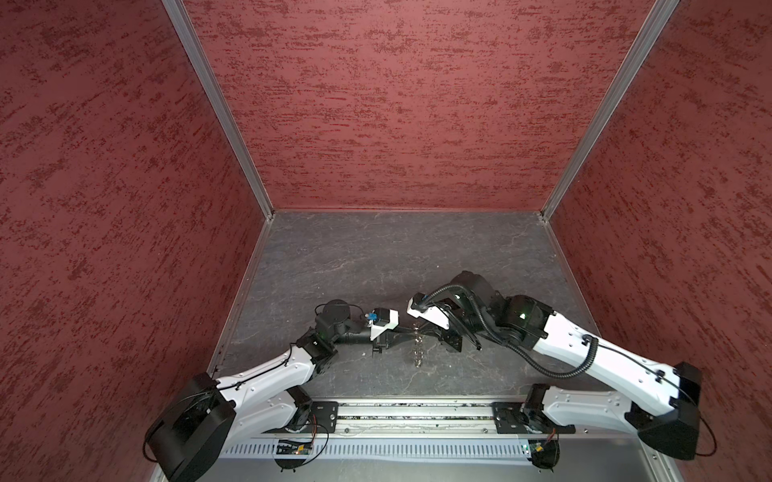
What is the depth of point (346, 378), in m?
0.819
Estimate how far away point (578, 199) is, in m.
1.083
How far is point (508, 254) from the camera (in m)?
1.108
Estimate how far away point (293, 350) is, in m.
0.593
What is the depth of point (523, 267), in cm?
106.8
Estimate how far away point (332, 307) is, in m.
0.620
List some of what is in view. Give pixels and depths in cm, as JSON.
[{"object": "aluminium front rail", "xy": [479, 415], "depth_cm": 76.7}]
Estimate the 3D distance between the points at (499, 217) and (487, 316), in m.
0.793
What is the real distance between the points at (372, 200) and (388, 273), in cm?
35.7
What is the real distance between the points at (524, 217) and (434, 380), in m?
0.776
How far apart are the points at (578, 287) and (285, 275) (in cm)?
106.7
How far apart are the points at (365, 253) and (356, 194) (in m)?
0.263
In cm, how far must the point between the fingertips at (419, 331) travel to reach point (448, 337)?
10.5
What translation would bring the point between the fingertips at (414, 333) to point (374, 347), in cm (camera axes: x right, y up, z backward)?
-9.1, -1.3, 5.6
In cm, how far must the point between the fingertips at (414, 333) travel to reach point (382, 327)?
11.5
